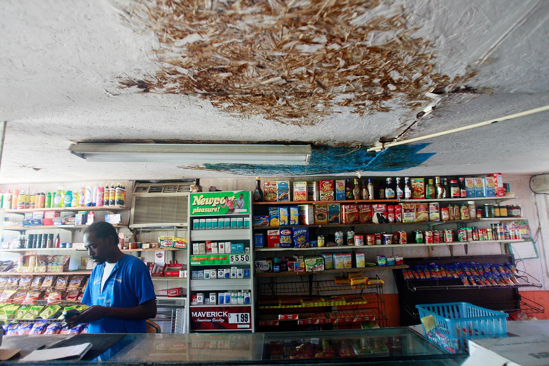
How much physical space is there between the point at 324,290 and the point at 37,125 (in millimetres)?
3752

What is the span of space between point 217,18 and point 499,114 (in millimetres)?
2017

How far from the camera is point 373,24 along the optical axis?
3.66 ft

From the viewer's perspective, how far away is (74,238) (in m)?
5.05

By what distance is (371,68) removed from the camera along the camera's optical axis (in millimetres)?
1444

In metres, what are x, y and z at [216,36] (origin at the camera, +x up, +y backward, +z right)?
(0.56, -1.18, -0.22)

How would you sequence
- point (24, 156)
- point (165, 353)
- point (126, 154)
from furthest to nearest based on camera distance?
point (24, 156)
point (126, 154)
point (165, 353)

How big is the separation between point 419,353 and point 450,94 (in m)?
1.43

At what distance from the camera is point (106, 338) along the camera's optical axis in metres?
2.02

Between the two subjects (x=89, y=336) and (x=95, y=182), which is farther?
(x=95, y=182)

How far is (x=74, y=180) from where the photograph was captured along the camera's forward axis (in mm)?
5027

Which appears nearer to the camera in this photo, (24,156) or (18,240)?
(24,156)

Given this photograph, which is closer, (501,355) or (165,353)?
(501,355)

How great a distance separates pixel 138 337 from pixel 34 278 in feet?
13.6

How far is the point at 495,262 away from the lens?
191 inches

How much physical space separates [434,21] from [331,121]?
112 cm

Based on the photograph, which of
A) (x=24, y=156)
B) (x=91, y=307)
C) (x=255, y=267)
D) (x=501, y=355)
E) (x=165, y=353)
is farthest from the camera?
(x=255, y=267)

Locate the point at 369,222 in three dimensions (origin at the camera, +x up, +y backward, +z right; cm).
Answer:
(-58, -461, 142)

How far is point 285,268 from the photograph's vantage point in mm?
4535

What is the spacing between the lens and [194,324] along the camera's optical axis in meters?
4.17

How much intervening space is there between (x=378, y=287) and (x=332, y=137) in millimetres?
3097

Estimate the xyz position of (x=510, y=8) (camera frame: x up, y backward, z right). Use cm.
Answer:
(58, -104, 79)

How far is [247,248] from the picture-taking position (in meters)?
4.33
